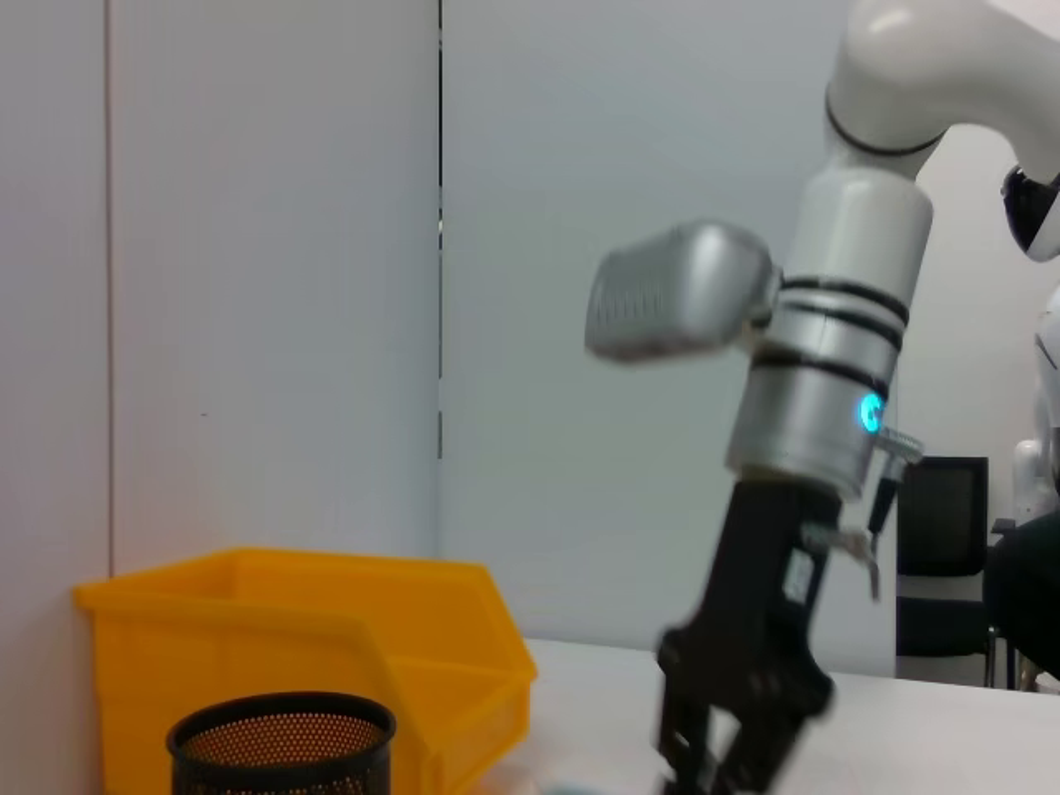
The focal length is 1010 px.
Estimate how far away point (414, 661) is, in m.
0.61
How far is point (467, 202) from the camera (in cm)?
92.0
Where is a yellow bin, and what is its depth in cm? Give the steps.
Position in the image: (418, 636)
Endpoints: (95, 672), (535, 672)
Size in pixels = 535 - 95 = 440 px
Real size ≈ 24.1 cm
Distance = focal length · real size / size in pixels = 1010 · 24.1 / 440 = 55.3 cm
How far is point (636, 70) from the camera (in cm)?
86.1
